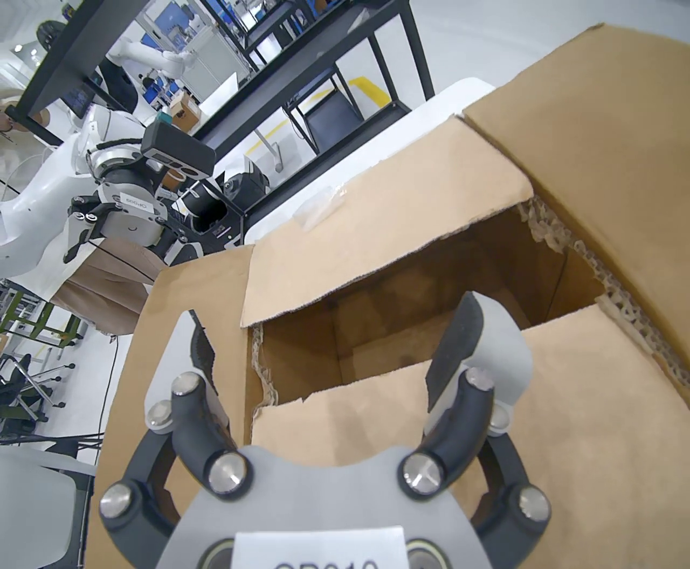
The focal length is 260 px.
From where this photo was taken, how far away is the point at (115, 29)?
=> It's roughly 52.4 centimetres from the lens.
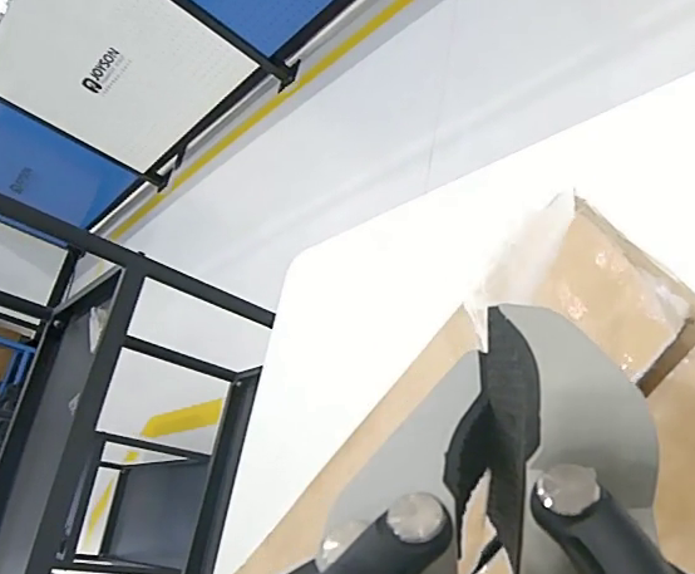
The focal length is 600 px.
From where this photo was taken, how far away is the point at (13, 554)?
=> It's roughly 81.1 centimetres from the lens.
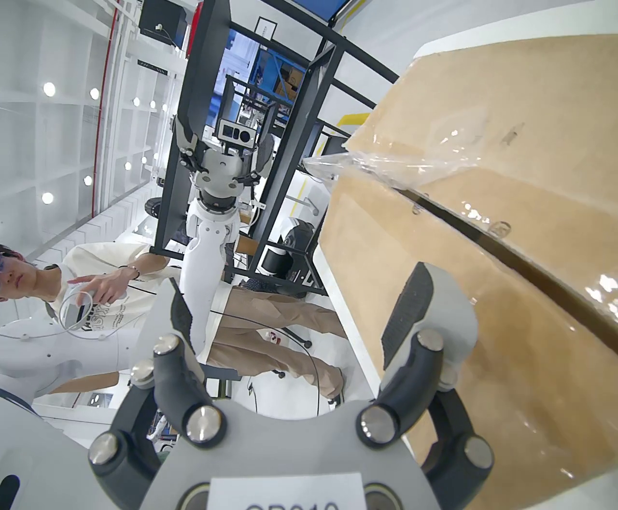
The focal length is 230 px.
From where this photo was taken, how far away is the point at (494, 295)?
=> It's roughly 10.9 centimetres from the lens.
